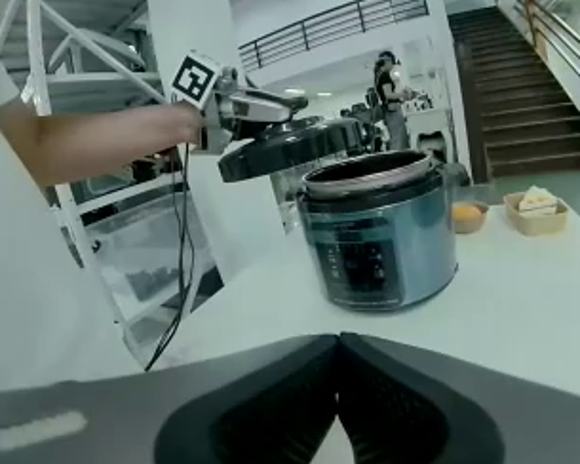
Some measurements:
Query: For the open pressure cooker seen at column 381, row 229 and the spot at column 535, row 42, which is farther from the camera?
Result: the spot at column 535, row 42
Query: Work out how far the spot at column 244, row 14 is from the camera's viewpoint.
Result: 6.11 metres
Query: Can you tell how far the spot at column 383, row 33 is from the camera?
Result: 5.30 metres
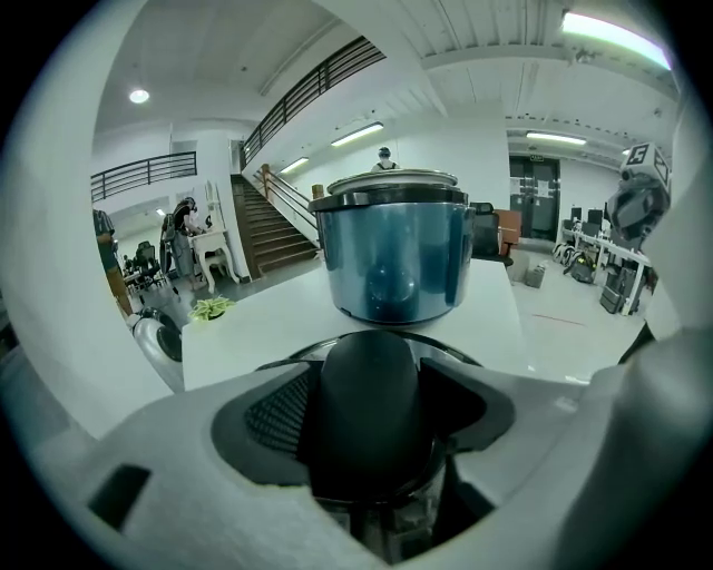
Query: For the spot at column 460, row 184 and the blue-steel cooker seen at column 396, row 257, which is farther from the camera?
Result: the spot at column 460, row 184
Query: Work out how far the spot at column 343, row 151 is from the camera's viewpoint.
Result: 3.44 metres
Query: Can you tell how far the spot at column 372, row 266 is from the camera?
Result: 0.21 metres
